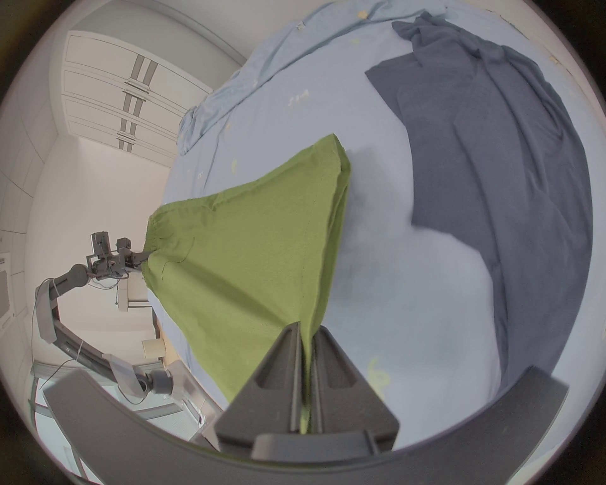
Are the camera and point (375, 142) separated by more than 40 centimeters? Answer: No
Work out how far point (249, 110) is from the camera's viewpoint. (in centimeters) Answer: About 37.7 centimeters
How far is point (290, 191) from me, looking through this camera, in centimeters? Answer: About 19.6 centimeters
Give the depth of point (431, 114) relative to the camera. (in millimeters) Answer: About 123 millimeters
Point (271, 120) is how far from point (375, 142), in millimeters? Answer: About 244 millimeters
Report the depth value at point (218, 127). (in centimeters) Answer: About 49.9 centimeters
